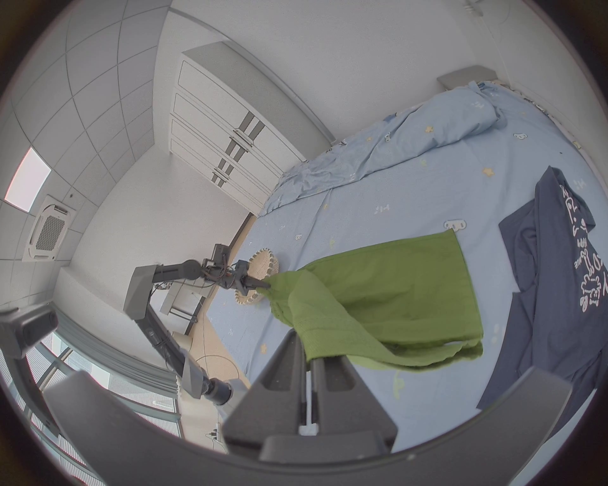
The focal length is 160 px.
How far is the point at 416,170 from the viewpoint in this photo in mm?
457

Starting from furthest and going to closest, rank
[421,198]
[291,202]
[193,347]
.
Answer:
[193,347], [291,202], [421,198]

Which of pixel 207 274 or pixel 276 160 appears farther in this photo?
pixel 276 160

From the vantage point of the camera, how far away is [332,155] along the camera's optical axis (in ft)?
3.157

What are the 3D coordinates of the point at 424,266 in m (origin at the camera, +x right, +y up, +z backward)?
(0.258, -0.047, -0.299)

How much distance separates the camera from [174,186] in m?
2.823

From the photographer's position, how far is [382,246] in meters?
0.409

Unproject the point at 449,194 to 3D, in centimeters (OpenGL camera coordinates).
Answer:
(38.5, 13.1, -33.2)

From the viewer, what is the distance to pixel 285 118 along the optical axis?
124.4 centimetres

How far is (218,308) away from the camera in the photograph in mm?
1008

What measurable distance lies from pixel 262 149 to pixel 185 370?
1.670 m

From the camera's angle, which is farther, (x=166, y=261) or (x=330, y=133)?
(x=166, y=261)

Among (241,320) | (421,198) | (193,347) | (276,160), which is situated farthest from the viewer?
(193,347)

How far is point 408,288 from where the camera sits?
30.1 cm

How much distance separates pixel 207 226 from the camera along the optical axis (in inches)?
128.28

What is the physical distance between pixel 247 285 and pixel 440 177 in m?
0.658

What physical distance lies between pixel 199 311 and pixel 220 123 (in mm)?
3491

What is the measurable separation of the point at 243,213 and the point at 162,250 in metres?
1.957

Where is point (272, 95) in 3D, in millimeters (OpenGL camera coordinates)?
(-282, 1364, -1170)

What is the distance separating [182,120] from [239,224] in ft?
8.459

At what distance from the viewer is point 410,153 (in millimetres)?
494

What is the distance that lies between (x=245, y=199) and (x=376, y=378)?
253.9 cm

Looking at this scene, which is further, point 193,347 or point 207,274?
point 193,347
